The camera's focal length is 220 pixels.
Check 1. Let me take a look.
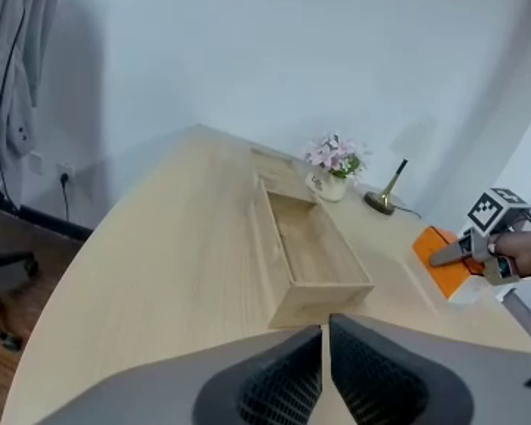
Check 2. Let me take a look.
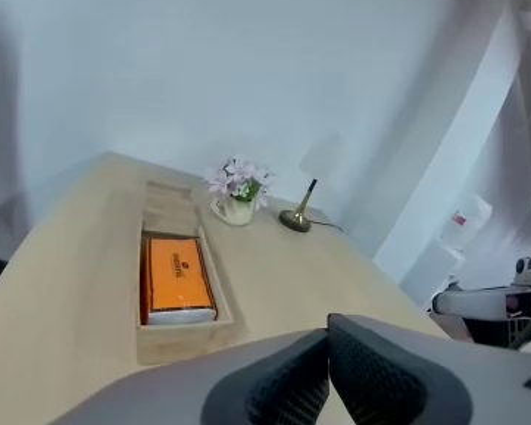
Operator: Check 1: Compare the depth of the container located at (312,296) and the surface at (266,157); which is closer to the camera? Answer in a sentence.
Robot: Comparing the container located at (312,296) with the surface at (266,157), the nearer to the camera is the container located at (312,296).
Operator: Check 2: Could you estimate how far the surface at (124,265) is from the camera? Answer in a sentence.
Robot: In camera coordinates, the surface at (124,265) has a depth of 38.4 cm.
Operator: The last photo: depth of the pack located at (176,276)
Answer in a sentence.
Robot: Judging by eye, the pack located at (176,276) is 31.3 cm from the camera.
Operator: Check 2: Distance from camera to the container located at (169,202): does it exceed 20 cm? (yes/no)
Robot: yes
